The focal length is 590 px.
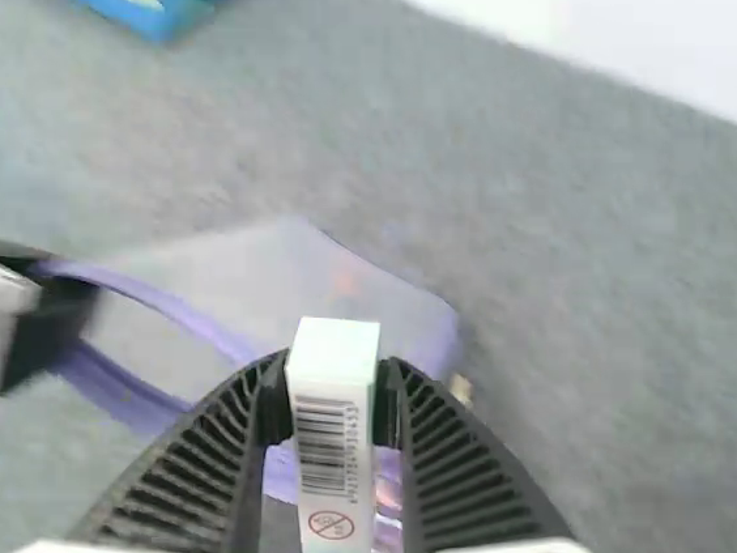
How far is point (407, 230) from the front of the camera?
1.321 ft

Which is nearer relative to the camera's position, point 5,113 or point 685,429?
point 685,429

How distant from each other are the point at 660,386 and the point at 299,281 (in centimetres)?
22.4

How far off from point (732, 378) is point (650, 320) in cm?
5.3

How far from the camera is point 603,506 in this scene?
30.3cm

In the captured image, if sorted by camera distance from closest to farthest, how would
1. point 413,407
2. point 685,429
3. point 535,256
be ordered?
point 413,407
point 685,429
point 535,256

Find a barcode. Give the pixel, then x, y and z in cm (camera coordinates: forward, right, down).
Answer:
(331, 464), at (13.2, -0.8, 4.2)

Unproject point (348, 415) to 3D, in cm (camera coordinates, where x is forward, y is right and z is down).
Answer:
(12.3, -0.4, 2.9)

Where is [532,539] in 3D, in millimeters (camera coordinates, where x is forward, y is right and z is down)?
(80, 22, 36)

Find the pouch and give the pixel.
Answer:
(242, 289)

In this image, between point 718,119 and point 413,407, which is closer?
point 413,407

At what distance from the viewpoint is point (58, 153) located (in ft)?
1.499

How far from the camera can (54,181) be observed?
1.449ft

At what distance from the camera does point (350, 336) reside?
0.131 m

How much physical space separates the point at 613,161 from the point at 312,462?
1.220 ft

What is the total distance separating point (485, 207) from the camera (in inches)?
16.16

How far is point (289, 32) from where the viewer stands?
522 millimetres

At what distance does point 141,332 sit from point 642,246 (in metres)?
0.326

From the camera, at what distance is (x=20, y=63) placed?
0.518 m
